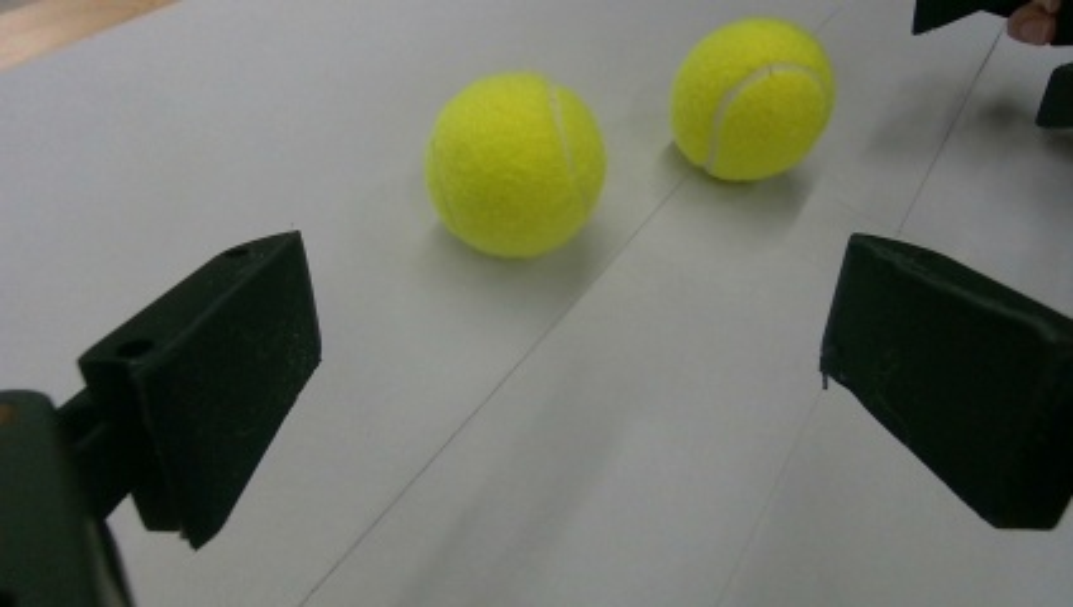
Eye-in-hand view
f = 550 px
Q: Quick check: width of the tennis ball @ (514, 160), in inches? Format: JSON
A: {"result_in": 2.4}
